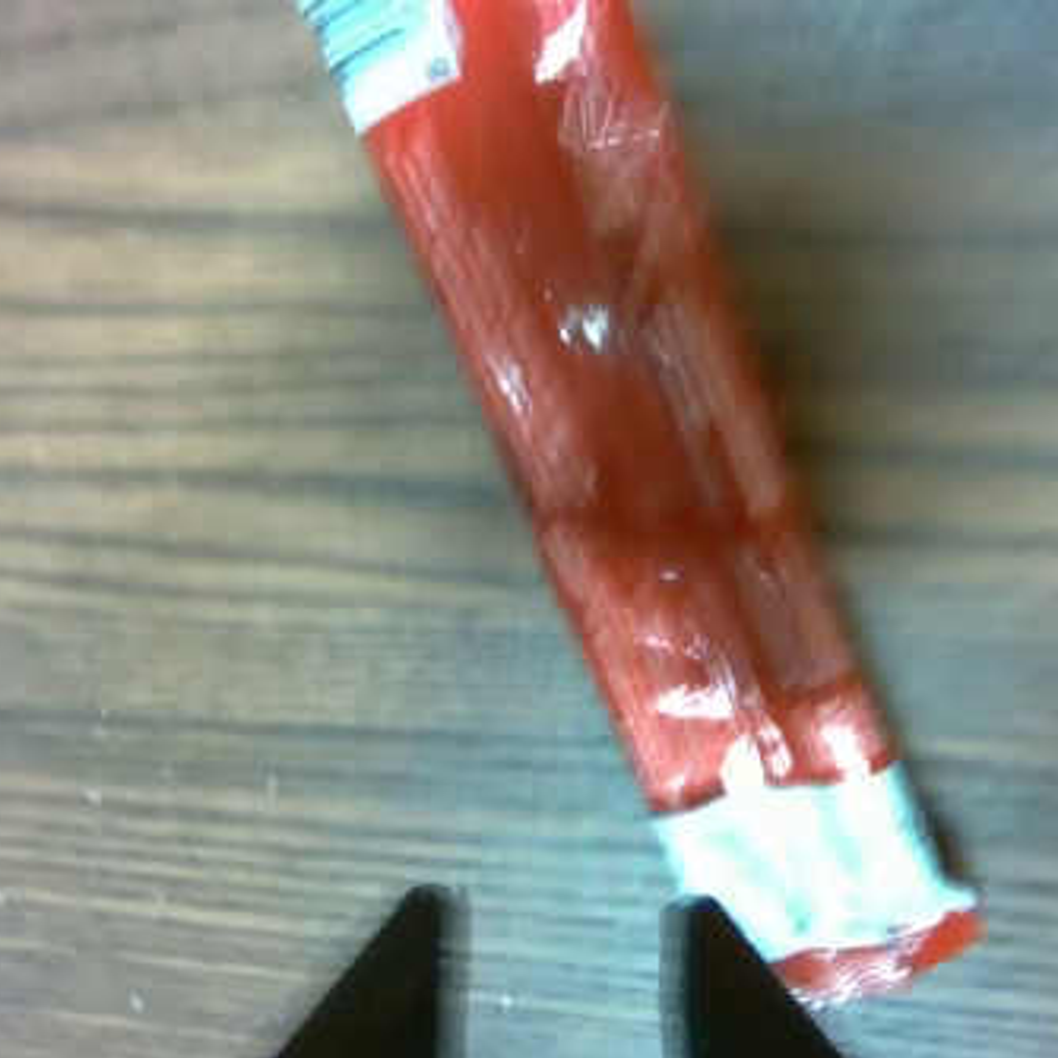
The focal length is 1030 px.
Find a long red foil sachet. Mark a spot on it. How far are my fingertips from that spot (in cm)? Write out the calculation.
Where the fingertips would meet: at (571, 943), depth ≈ 9.5 cm
Long red foil sachet: at (502, 90), depth ≈ 10.1 cm
Forward = object depth - fingertip depth = 10.1 - 9.5 = 0.6 cm
Right of the fingertips ≈ -0.7 cm
Down from the fingertips ≈ -8.2 cm
Distance = √(forward² + right² + down²) = √(0.6² + (-0.7)² + (-8.2)²) = 8.3 cm
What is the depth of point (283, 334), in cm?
11.8
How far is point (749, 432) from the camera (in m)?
0.110
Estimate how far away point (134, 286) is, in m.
0.119
